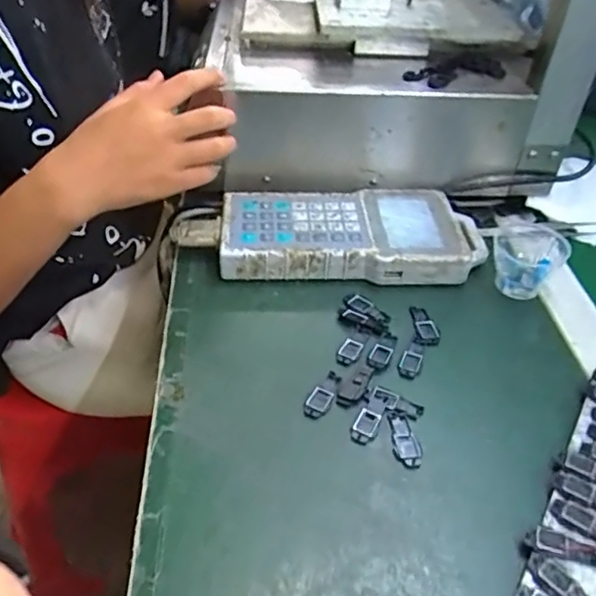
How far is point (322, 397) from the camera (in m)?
0.39
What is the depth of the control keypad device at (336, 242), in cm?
51.6
